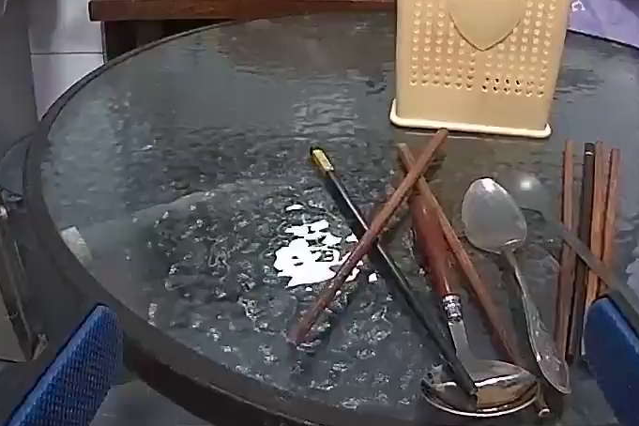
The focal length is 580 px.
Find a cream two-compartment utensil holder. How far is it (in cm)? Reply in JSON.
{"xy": [484, 1], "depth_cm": 41.6}
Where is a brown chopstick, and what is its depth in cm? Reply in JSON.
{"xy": [437, 141], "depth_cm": 41.5}
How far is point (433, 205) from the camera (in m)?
0.345
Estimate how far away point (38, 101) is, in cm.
106.6
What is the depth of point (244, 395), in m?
0.211
